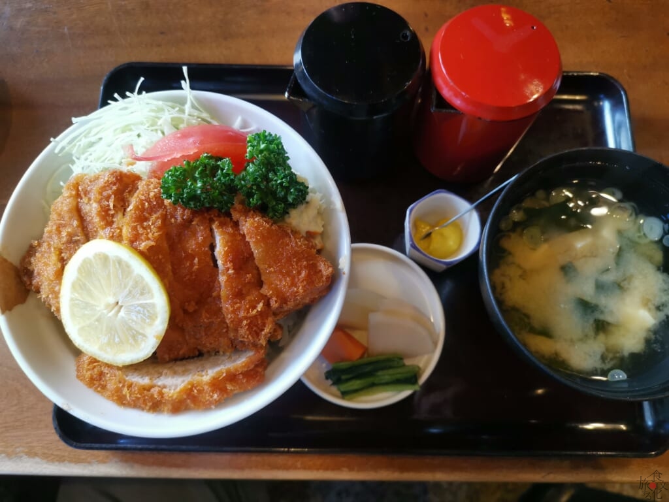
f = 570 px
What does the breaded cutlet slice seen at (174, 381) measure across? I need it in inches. 1.0 in.
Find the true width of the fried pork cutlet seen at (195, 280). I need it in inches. 4.3 in.
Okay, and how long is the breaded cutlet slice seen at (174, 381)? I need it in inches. 3.5 in.
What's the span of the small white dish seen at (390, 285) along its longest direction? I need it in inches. 3.7 in.
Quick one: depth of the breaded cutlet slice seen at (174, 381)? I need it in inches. 10.8 in.
